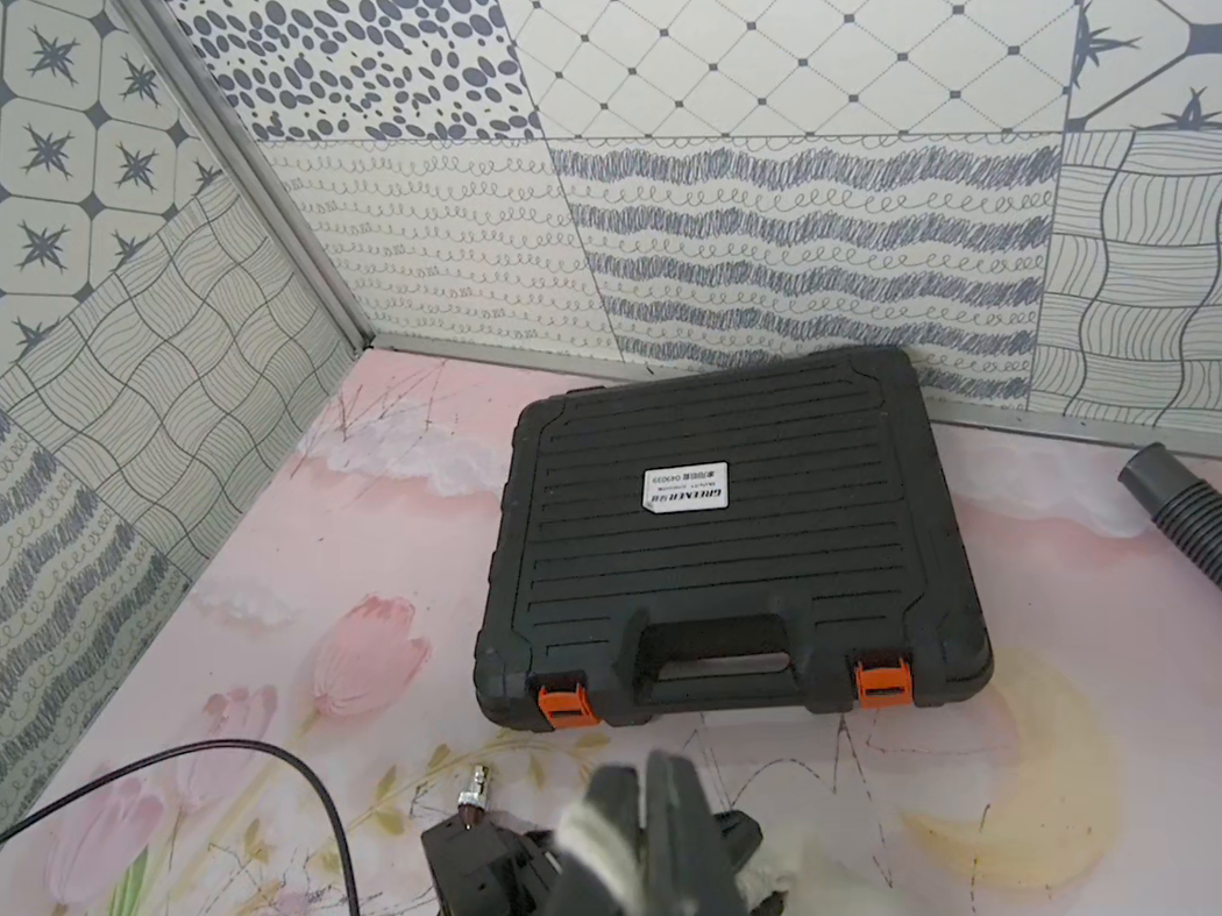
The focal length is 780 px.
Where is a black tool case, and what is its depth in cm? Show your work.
Position in the image: (788, 591)
Edge pixels: (493, 553), (954, 522)
Apparent size = sqrt((954 - 493)**2 + (553 - 522)**2) = 462 px
Physical size ~ 35.8 cm
Distance = focal length * physical size / apparent size = 780 * 35.8 / 462 = 60.4 cm
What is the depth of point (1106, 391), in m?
0.667
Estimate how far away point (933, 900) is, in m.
0.486
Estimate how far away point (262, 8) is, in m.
0.725
